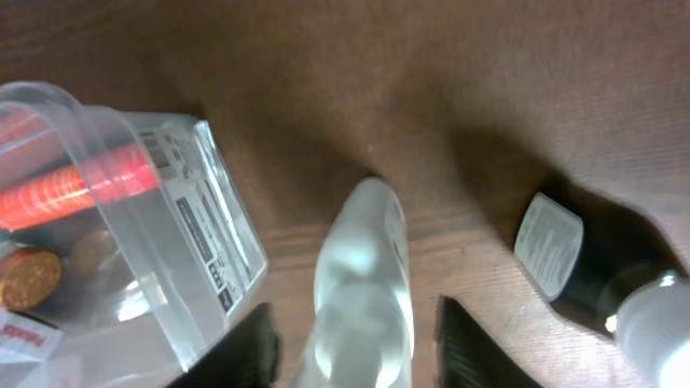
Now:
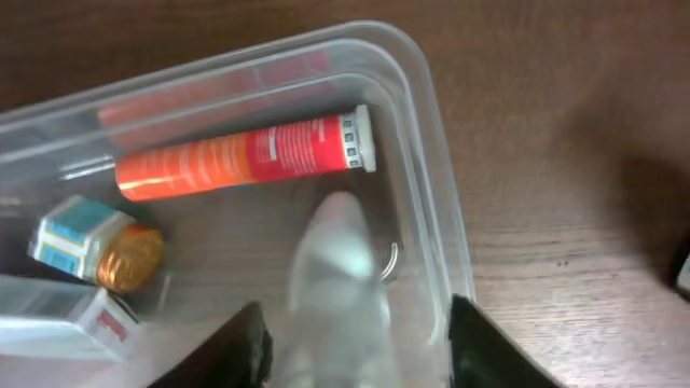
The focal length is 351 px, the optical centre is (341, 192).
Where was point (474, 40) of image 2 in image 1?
[280, 34]
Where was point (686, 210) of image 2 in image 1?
[521, 178]
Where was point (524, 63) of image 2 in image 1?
[332, 49]
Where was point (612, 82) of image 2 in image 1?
[425, 55]
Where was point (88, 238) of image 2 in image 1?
out of view
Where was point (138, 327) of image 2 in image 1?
[58, 332]
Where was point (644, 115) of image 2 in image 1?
[463, 85]
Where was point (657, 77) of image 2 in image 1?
[469, 42]
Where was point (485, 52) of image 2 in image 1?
[293, 44]
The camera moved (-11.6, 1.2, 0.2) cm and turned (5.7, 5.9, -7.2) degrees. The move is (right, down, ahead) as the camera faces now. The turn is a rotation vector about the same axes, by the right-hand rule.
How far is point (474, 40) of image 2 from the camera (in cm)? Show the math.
In image 1: (280, 34)
Lens distortion: small
With the camera's turn undone = (280, 34) rotated by (-5.7, -5.9, 7.2) degrees = (263, 63)
Parallax in x = 263 - 474 = -211 px
Pixels from centre = 263 - 341 = -78 px
Depth = (focal length × move right - pixels from centre × move ahead) / parallax = (351 × (-11.6) - (-78) × 0.2) / (-211) = (-4071.6 - (-15.6)) / (-211) = -4056 / (-211) = 19.2 cm
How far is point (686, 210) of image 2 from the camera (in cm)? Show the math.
In image 1: (521, 178)
Lens distortion: small
With the camera's turn undone = (521, 178) rotated by (-5.7, -5.9, 7.2) degrees = (476, 232)
Parallax in x = 476 - 686 = -210 px
Pixels from centre = 476 - 341 = 135 px
Depth = (focal length × move right - pixels from centre × move ahead) / parallax = (351 × (-11.6) - 135 × 0.2) / (-210) = (-4071.6 - 27) / (-210) = -4098.6 / (-210) = 19.5 cm
